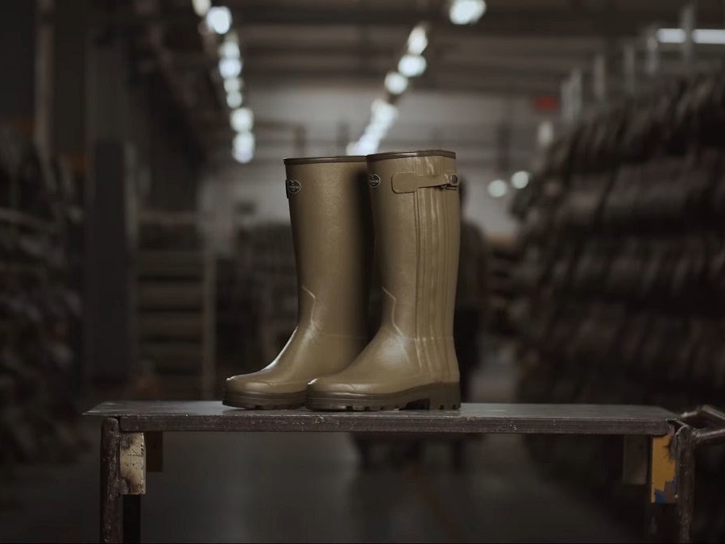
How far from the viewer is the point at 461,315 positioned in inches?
252

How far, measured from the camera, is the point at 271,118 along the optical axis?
20.7 metres

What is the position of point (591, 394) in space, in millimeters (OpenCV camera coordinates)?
(1069, 571, 5960)

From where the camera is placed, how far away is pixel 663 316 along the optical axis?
5241mm

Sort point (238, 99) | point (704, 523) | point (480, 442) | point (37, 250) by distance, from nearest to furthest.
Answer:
point (704, 523)
point (37, 250)
point (480, 442)
point (238, 99)

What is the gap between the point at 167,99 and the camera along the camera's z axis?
17.7m

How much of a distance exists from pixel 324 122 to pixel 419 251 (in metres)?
18.5

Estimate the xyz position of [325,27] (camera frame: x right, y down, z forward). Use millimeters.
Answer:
(-449, -2993, 15739)

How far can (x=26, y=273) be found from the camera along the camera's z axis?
6.49m

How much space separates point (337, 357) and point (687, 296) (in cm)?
277

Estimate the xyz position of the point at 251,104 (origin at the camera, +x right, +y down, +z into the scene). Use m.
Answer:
(-1.79, -2.70, 20.74)

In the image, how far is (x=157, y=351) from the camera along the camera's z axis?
1065 cm

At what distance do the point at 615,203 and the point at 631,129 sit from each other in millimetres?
353

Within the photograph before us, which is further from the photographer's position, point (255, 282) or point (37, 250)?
point (255, 282)

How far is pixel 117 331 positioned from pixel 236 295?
6.21ft

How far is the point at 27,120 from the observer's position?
28.2 ft

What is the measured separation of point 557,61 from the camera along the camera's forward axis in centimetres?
1637

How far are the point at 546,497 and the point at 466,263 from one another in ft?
4.10

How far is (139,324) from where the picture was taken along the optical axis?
10.7 meters

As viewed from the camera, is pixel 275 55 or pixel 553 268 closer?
pixel 553 268

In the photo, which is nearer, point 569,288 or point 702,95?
point 702,95

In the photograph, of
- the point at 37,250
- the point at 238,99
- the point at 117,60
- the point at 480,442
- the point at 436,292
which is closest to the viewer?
the point at 436,292

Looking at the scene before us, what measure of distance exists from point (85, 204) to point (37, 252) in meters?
3.81
